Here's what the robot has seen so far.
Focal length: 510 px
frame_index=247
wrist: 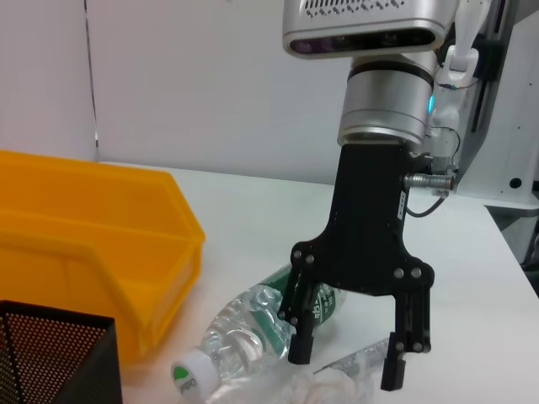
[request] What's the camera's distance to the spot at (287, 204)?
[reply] 71.4 centimeters
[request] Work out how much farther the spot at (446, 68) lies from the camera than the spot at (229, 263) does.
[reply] 122.1 centimeters
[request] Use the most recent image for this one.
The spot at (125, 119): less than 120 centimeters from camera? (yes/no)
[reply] yes
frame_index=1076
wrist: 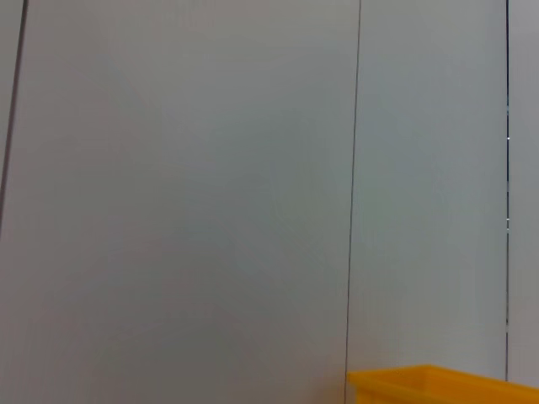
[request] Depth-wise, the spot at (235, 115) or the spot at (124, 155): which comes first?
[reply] the spot at (124, 155)
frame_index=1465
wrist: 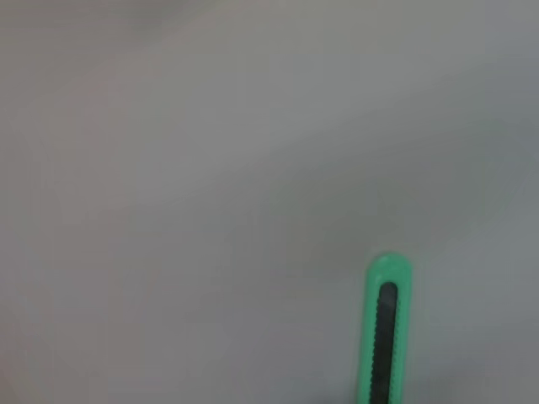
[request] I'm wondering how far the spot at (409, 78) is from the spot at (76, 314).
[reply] 15.0 centimeters
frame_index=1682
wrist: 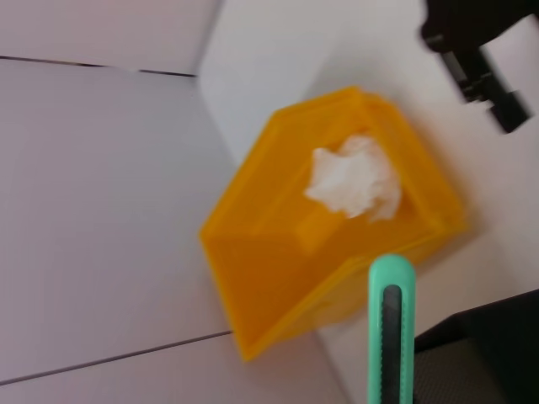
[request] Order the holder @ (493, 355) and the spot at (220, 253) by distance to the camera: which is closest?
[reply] the holder @ (493, 355)
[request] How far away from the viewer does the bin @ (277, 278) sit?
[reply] 52.8 centimeters
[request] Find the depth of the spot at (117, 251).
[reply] 53.0 centimeters
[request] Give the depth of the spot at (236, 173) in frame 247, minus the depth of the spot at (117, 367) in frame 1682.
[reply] 36.3 centimeters
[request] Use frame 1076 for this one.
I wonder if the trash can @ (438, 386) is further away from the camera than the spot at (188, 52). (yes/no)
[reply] yes
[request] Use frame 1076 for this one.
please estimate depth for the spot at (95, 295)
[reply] 43.5 centimeters
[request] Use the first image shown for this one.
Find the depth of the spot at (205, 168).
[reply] 82.1 centimeters
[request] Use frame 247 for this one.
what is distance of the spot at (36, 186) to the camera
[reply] 49.1 centimeters
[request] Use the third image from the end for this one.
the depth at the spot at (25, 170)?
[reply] 40.6 centimeters
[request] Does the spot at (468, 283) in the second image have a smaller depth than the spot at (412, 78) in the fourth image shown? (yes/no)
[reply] no
